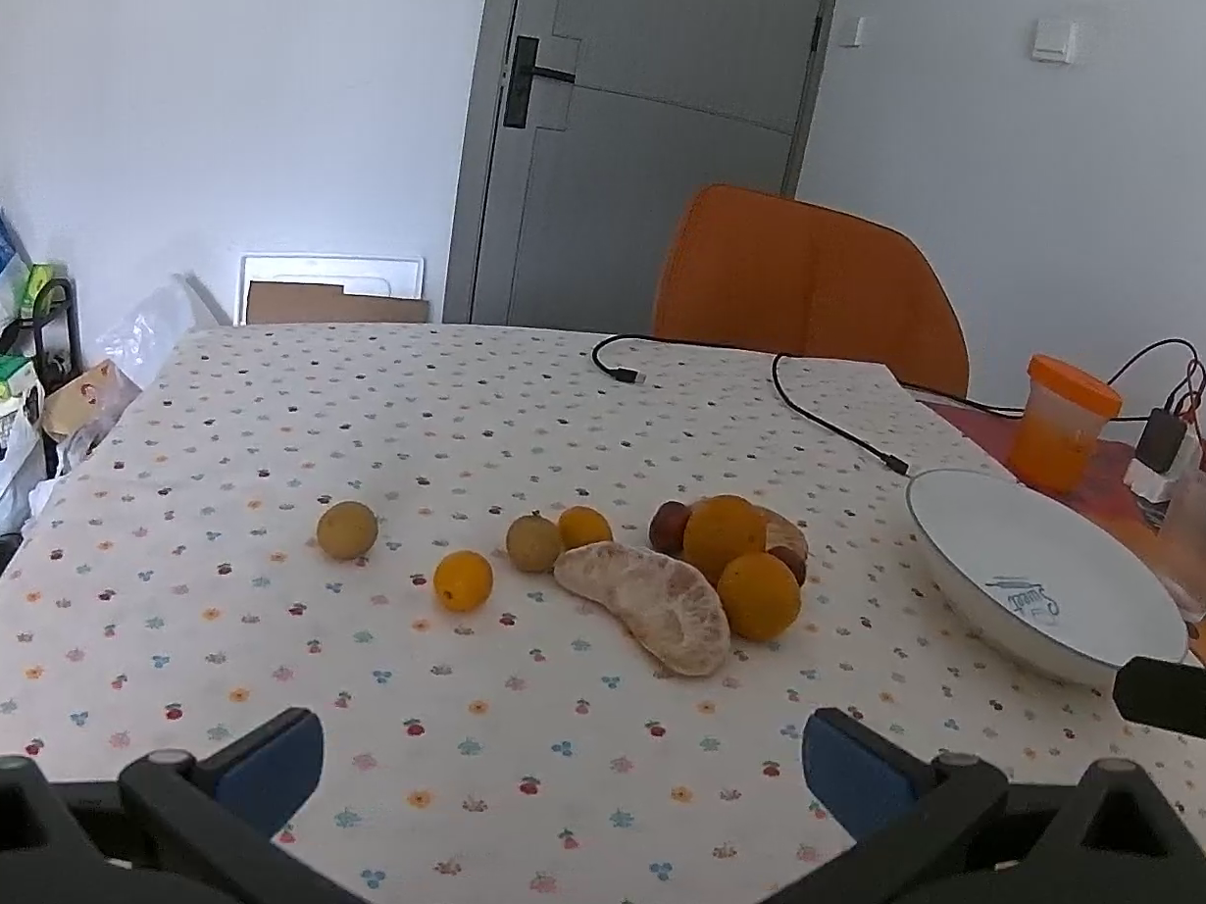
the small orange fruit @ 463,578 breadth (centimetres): 2.6
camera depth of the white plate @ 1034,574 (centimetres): 42.0
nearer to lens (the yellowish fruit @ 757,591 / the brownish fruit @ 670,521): yellowish fruit
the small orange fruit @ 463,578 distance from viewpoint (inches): 12.1
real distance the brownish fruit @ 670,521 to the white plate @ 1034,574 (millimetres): 268
